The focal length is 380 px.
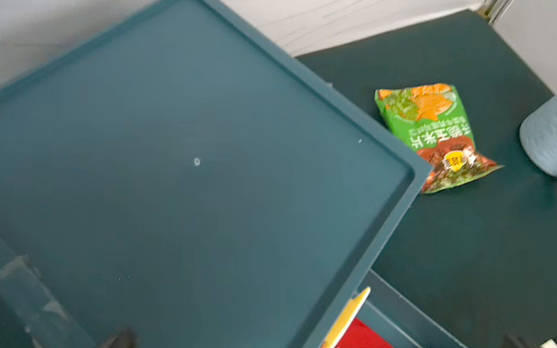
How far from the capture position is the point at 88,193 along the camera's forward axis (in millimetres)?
193

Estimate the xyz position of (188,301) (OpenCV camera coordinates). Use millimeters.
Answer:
(-38, 51, 176)

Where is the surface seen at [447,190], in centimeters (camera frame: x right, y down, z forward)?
(21.9, 1.8, 47.4)

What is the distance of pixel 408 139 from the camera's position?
0.479 metres

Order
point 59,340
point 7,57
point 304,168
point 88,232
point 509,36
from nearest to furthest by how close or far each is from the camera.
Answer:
point 59,340 < point 88,232 < point 304,168 < point 7,57 < point 509,36

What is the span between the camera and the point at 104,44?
0.773 feet

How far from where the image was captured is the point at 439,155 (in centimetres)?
46.3

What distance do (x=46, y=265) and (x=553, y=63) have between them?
0.738m

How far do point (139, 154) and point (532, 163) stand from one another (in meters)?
0.531

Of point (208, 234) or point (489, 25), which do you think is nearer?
point (208, 234)

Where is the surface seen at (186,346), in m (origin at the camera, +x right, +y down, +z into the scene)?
(-0.036, 0.065, 0.168)

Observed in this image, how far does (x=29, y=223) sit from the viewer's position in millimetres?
183

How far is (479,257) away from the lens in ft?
1.436

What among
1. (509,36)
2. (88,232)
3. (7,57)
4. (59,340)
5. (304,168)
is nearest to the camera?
(59,340)

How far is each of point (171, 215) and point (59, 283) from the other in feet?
0.163

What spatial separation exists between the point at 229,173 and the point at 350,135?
7.5 cm

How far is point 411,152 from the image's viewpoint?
225 millimetres

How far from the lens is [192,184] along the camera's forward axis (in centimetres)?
20.1

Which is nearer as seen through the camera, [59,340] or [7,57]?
[59,340]

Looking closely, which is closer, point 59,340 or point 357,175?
point 59,340

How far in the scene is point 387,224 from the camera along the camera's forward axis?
20.3 centimetres

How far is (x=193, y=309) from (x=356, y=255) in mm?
80

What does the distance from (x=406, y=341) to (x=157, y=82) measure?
32.8 cm
